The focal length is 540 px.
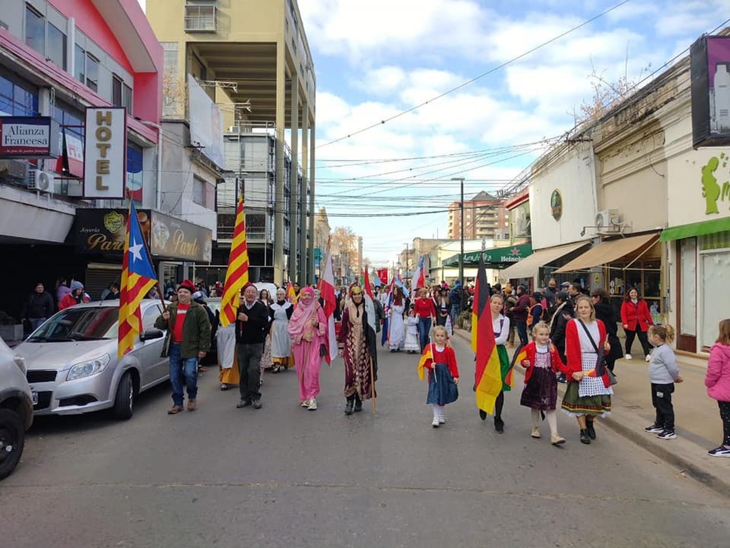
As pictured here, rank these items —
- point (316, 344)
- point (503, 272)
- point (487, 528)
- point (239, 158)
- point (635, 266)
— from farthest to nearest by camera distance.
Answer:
point (239, 158) → point (503, 272) → point (635, 266) → point (316, 344) → point (487, 528)

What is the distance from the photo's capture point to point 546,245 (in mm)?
22516

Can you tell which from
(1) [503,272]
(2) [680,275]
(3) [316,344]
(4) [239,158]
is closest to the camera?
(3) [316,344]

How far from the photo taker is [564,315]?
28.1 ft

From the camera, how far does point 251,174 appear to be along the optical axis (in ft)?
136

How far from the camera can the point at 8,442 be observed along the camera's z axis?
501cm

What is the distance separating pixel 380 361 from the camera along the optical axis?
13047mm

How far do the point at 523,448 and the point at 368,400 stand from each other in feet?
9.93

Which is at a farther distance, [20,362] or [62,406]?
[62,406]

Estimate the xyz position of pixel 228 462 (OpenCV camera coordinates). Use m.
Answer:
(-1.35, 1.87, 5.36)

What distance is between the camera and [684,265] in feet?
41.2

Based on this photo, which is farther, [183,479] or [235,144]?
[235,144]

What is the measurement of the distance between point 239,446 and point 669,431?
4.91 metres

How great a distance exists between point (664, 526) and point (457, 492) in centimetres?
157

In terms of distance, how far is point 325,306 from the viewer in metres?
8.70

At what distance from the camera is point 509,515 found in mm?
4188

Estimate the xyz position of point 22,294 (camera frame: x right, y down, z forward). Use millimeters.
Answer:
(-10355, 618, 16422)

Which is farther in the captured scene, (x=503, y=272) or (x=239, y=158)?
(x=239, y=158)

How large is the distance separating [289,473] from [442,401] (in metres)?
2.35

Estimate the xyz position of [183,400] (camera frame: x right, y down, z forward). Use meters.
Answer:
(-2.66, 1.86, 7.96)

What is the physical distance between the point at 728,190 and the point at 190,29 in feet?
109

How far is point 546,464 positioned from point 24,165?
13.7 metres

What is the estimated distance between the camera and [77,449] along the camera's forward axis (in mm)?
5898
